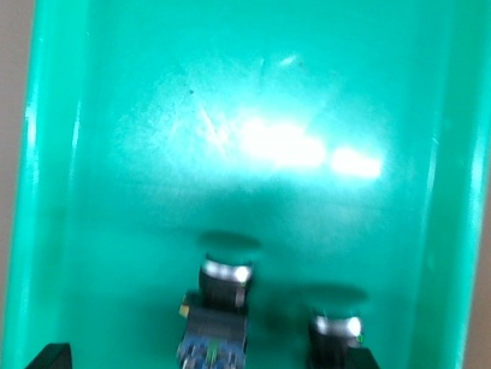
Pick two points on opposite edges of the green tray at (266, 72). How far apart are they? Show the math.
Physical size ≈ 25.1 cm
Edge pixels: (22, 165), (482, 210)
Size in the image = √((482 - 22)² + (210 - 165)²) = 462 px
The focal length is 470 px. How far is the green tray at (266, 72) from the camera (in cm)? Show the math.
Distance from the camera = focal length × physical size / size in the image = 470 × 25.1 / 462 = 25.5 cm
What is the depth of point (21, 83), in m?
0.278
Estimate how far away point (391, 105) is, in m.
0.271
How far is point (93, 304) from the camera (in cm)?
28.1
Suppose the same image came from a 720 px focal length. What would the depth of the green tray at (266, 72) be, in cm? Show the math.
Distance from the camera = focal length × physical size / size in the image = 720 × 25.1 / 462 = 39.1 cm
